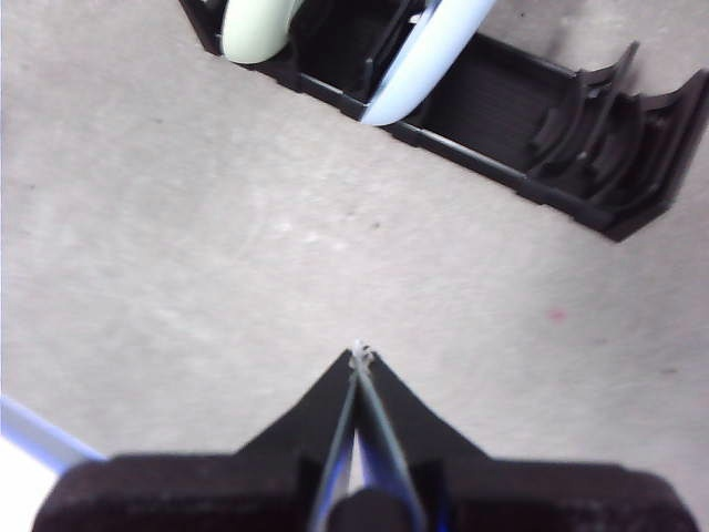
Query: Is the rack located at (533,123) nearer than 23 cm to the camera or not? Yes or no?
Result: No.
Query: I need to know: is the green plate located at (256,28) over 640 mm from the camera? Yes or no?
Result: No.
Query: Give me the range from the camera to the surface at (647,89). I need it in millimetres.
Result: 440
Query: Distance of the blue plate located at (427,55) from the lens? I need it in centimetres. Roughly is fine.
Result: 29
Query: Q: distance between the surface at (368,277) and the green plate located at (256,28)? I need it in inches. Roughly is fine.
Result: 8
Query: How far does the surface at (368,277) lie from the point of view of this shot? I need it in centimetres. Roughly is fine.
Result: 41
